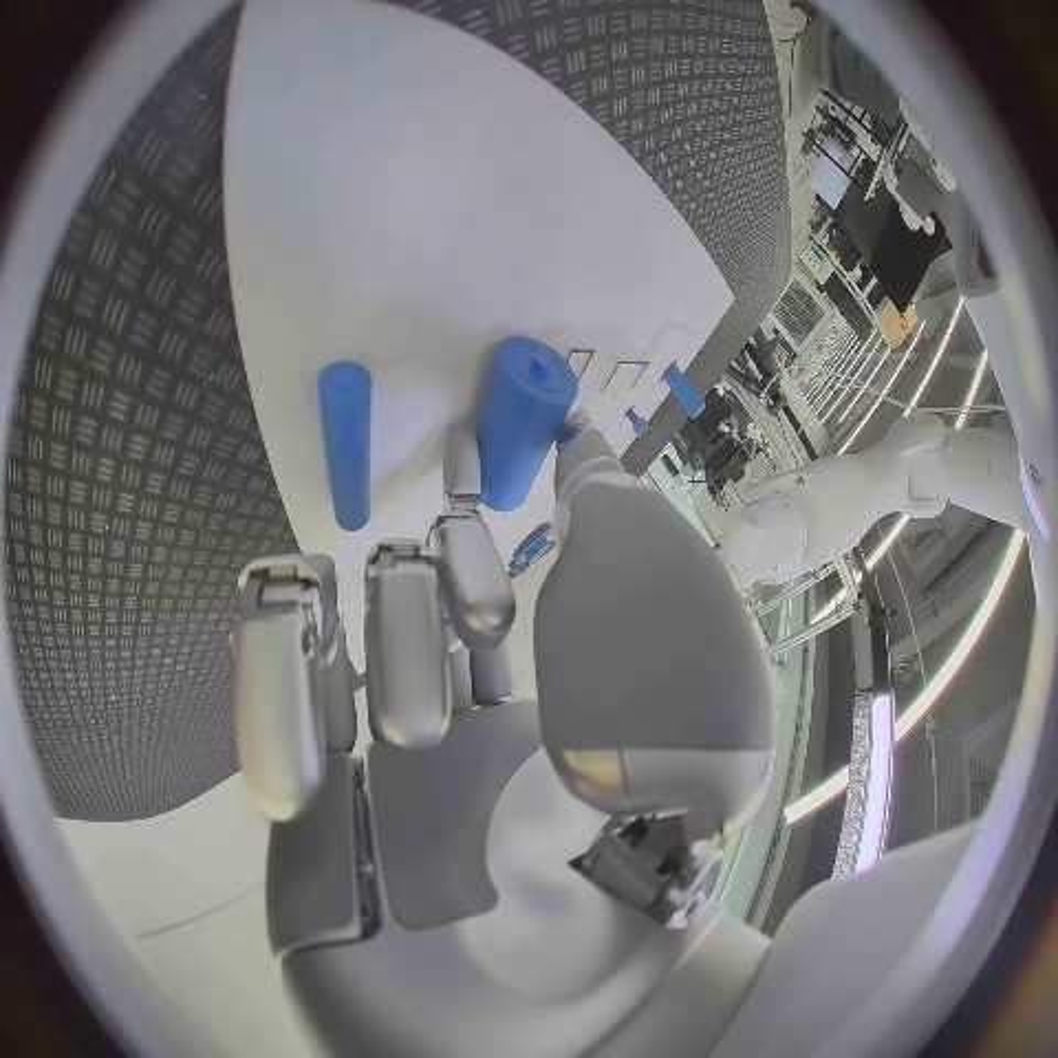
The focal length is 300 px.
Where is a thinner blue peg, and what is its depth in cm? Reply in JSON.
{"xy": [342, 441], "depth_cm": 7.1}
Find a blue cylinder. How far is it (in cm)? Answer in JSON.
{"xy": [521, 422], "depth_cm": 10.7}
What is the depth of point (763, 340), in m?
0.522
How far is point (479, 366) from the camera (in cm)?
10.7
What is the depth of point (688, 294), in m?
0.168
